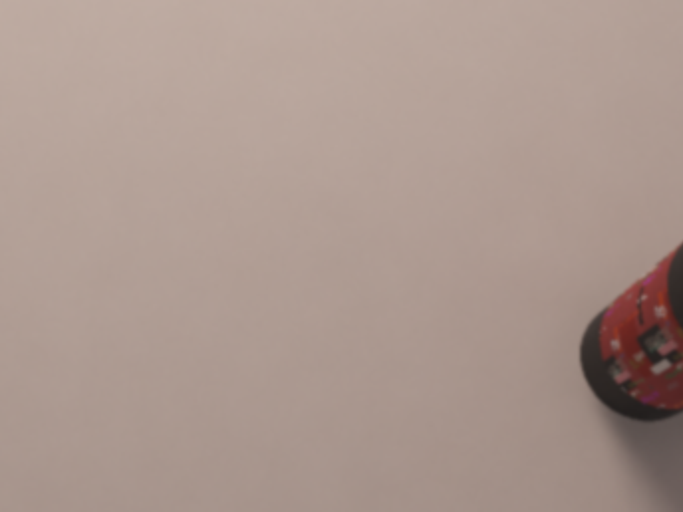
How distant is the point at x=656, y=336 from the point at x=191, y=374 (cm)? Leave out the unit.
27.2

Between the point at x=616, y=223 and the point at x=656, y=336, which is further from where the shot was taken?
point at x=616, y=223

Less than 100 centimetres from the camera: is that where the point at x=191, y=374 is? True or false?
true

